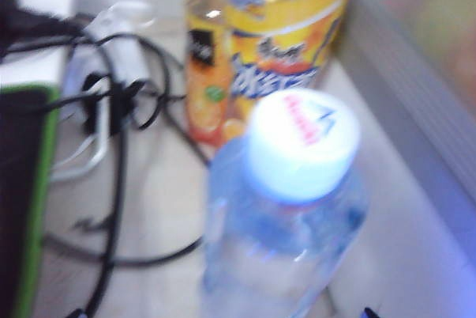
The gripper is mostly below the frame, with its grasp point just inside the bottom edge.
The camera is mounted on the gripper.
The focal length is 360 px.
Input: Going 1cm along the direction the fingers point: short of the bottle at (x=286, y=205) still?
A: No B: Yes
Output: B: Yes
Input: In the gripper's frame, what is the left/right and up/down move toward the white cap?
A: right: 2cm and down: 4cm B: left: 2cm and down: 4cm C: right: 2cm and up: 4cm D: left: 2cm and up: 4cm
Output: C: right: 2cm and up: 4cm
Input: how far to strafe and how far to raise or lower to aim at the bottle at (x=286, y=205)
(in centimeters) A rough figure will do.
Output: Right: 2cm and up: 1cm
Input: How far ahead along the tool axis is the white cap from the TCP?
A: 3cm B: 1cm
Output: A: 3cm
